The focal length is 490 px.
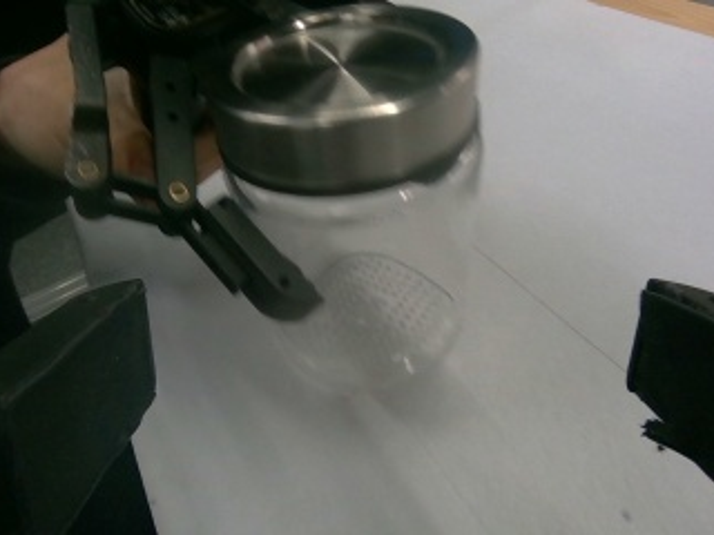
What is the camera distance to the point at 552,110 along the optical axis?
1.169 feet

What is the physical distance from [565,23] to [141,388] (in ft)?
1.616

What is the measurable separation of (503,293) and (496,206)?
6.7cm

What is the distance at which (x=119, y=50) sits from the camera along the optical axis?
147 mm

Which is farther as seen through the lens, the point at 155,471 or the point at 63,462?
the point at 155,471

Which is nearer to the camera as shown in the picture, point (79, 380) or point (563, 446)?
point (79, 380)

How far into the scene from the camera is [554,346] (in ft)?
0.749

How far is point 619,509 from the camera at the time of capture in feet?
0.594

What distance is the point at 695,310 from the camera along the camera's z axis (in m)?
0.078

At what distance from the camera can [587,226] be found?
276 millimetres

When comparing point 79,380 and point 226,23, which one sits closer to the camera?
point 79,380

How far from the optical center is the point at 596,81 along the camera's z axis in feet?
1.234

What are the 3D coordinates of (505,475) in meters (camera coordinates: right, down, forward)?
(0.059, 0.083, 0.194)

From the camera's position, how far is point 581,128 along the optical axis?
33.9 cm

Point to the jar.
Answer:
[353,224]

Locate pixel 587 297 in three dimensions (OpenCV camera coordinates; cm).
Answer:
(11.5, 1.5, 24.4)

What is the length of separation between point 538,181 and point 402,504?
0.691 feet

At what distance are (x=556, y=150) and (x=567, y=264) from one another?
102mm
